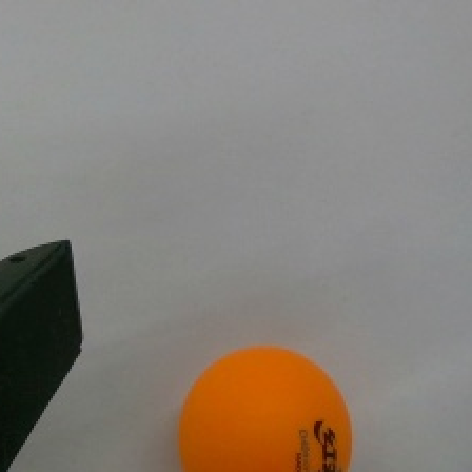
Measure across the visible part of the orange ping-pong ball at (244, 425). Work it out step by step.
Actual size ≈ 3.7 cm
Opposite edges: (180, 425), (350, 425)
Apparent size = 350 - 180 = 170 px
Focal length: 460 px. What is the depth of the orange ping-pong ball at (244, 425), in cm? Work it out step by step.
Distance from the camera = focal length * actual size / apparent size = 460 * 3.7 / 170 = 10.0 cm
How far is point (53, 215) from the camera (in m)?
0.150
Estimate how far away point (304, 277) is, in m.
0.154
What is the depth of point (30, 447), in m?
0.117
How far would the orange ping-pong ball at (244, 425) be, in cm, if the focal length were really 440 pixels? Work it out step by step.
Distance from the camera = focal length * actual size / apparent size = 440 * 3.7 / 170 = 9.6 cm
